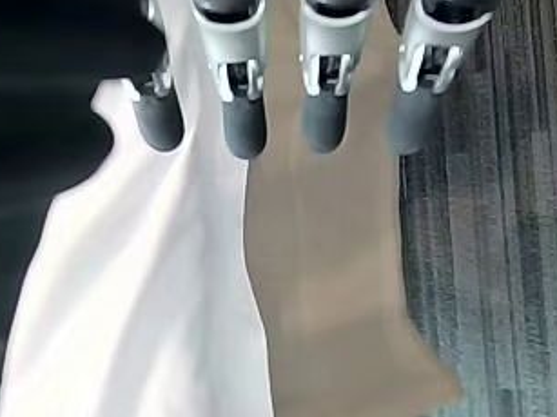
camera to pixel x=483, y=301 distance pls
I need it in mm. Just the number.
754

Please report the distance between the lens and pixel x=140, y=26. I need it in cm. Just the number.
6.2

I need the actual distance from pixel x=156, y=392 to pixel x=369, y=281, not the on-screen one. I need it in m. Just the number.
0.219

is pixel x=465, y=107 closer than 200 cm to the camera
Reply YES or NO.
YES

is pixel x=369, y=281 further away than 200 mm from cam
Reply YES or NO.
YES

